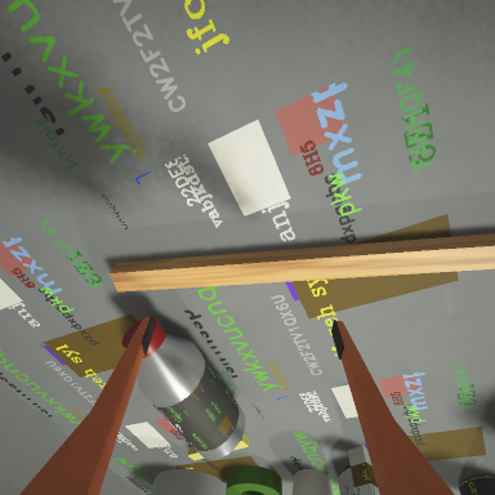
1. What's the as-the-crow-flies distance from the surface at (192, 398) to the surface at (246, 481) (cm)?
about 21cm
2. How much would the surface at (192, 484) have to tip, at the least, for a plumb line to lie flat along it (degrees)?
about 0°
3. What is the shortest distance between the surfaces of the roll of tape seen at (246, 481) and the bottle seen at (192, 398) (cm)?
about 13cm
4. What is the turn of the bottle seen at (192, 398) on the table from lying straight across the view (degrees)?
about 66°
